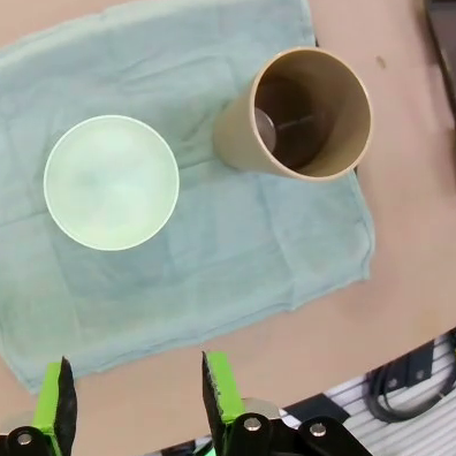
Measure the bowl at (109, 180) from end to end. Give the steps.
Physical size ≈ 11.5 cm
Opposite edges: (111, 115), (111, 250)
Size in pixels = 250 − 115 = 135 px
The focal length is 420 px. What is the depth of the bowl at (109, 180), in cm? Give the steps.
Depth = focal length × physical size ÷ size in pixels = 420 × 11.5 ÷ 135 = 35.8 cm
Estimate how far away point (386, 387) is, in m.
0.627
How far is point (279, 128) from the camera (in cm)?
39.6
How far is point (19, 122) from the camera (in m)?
0.370
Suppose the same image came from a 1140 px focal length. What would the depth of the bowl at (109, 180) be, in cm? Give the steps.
Depth = focal length × physical size ÷ size in pixels = 1140 × 11.5 ÷ 135 = 97.1 cm
